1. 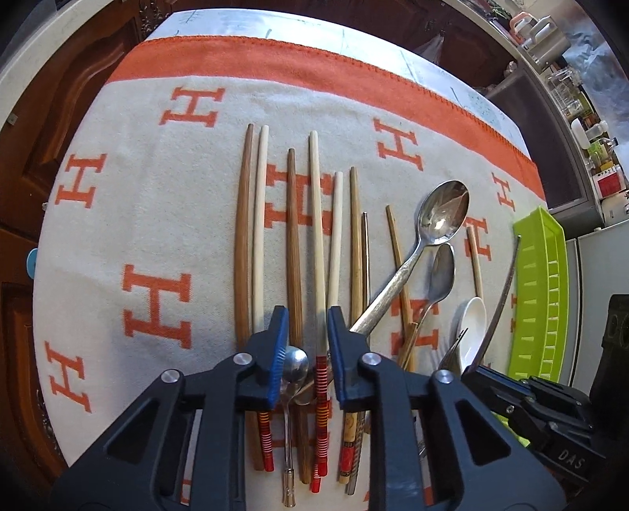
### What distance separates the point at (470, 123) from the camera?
I'd estimate 23.6 cm.

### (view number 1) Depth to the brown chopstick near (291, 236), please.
Estimated at 14.3 cm.

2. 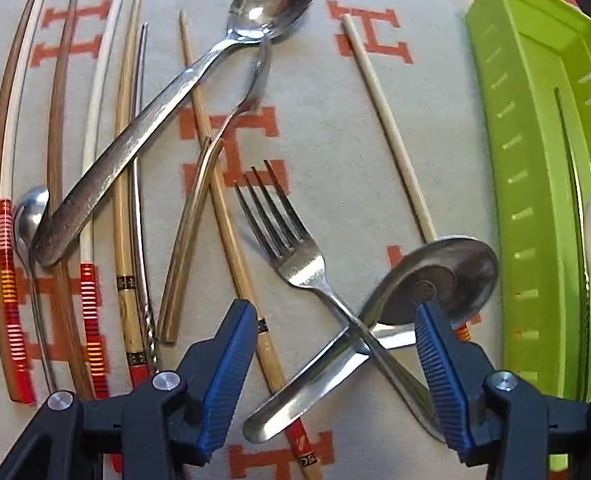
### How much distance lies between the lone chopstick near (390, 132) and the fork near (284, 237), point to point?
The distance is about 7.6 cm.

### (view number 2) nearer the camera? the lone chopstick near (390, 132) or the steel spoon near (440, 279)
Going with the steel spoon.

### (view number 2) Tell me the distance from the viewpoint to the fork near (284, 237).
The depth is 16.3 cm.

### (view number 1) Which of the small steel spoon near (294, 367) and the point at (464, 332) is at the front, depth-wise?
The small steel spoon near (294, 367) sits closer.

